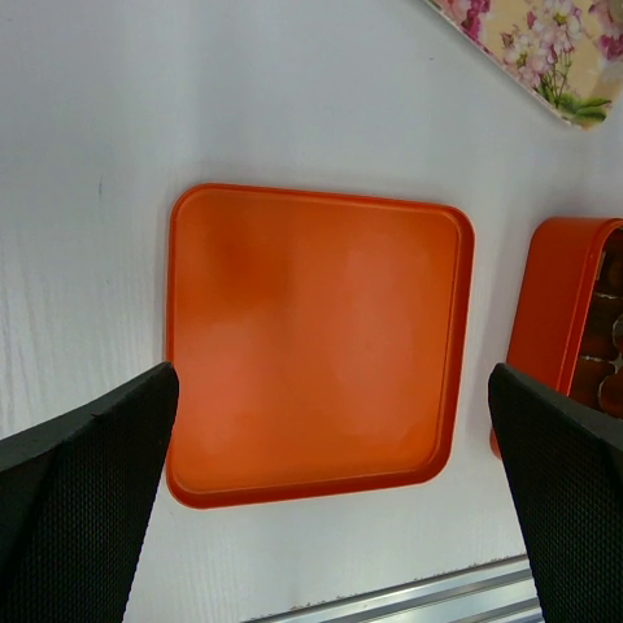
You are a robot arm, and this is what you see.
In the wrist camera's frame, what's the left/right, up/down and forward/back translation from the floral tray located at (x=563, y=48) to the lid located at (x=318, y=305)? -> 159 millimeters left, then 169 millimeters down, then 24 millimeters back
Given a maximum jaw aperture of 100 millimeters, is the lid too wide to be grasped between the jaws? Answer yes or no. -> Yes
